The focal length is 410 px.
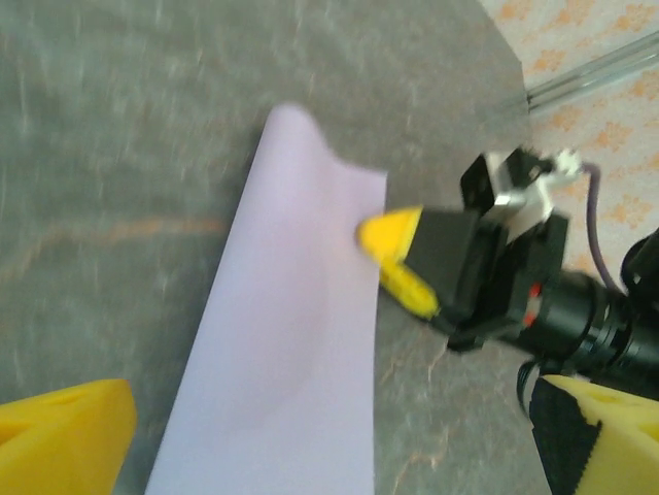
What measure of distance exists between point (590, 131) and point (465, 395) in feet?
2.034

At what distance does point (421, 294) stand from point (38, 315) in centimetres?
17.6

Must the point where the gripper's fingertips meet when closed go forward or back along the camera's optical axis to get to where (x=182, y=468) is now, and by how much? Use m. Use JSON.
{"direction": "forward", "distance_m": 0.060}

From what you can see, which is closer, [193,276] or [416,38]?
[193,276]

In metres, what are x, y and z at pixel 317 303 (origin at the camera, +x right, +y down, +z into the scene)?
(-0.004, 0.029, 0.210)

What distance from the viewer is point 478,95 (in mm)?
525

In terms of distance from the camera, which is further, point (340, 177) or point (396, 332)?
point (396, 332)

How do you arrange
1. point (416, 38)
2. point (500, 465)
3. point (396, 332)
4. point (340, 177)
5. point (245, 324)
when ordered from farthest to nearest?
point (416, 38) > point (500, 465) > point (396, 332) > point (340, 177) > point (245, 324)

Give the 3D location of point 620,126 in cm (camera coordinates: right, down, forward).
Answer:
(50.9, -21.0, 68.9)

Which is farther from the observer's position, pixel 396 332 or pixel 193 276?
pixel 396 332

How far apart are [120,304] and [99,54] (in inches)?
4.45

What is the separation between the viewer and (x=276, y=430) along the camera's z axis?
0.582ft

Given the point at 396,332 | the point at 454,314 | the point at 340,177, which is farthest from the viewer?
the point at 396,332

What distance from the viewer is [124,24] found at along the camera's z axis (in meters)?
0.193

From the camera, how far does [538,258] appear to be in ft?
0.650

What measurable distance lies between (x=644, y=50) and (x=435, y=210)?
720mm

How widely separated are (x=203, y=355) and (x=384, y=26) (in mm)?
349

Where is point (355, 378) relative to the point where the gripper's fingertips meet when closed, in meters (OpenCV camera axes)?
(0.015, 0.032, 0.114)

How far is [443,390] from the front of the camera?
32.1cm

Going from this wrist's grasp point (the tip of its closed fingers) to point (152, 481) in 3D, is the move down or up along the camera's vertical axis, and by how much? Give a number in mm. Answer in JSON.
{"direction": "down", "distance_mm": 51}

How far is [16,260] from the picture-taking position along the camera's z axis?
5.68 inches

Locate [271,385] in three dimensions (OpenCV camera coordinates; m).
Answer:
(-0.024, 0.061, 0.182)

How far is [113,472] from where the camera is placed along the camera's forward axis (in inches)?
3.49

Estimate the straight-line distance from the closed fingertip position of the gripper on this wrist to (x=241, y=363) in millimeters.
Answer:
91

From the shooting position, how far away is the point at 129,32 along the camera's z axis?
0.635ft

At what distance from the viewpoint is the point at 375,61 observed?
0.354 metres

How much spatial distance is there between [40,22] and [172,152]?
7.1 centimetres
